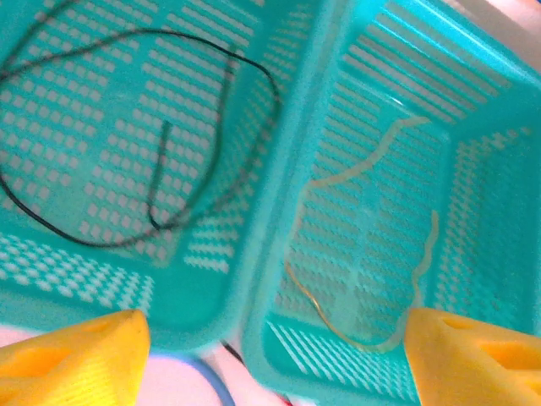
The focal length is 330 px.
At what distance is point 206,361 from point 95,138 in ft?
0.684

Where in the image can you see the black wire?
(152, 189)

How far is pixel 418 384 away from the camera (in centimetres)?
8.8

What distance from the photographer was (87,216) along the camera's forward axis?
0.263 meters

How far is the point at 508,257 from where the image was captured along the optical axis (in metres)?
0.319

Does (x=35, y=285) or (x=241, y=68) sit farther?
(x=241, y=68)

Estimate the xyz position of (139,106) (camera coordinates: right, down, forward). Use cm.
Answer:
(-11.6, -8.4, 29.1)

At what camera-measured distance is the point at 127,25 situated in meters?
0.298

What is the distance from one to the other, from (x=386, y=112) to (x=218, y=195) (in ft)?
0.787

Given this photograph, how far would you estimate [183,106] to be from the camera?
1.004ft

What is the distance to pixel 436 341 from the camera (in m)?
0.078

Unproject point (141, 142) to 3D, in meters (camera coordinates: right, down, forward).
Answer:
(-0.112, -0.052, 0.287)

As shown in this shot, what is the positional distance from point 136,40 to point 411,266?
362 mm

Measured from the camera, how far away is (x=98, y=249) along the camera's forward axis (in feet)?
0.859

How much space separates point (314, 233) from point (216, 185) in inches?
4.34

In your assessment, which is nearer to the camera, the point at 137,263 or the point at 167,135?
the point at 137,263

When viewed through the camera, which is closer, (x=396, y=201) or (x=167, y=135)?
(x=167, y=135)

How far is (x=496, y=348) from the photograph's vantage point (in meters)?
0.071
